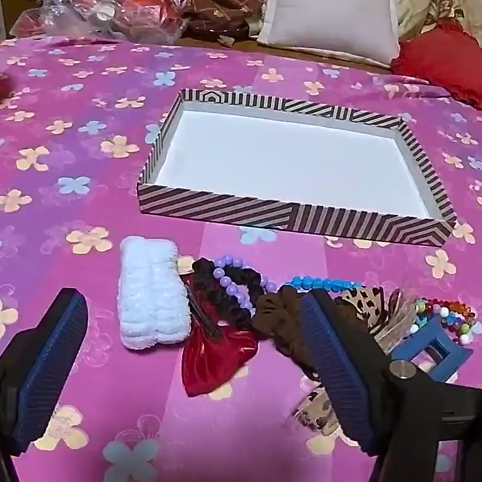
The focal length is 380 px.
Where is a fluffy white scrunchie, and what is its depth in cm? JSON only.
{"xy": [154, 308], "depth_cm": 24.3}
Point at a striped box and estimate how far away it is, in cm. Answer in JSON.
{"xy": [167, 201], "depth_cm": 35.6}
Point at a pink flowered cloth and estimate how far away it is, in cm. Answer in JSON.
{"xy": [140, 474], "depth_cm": 18.5}
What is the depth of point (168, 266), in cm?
26.3
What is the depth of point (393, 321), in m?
0.224
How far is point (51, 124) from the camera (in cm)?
51.7
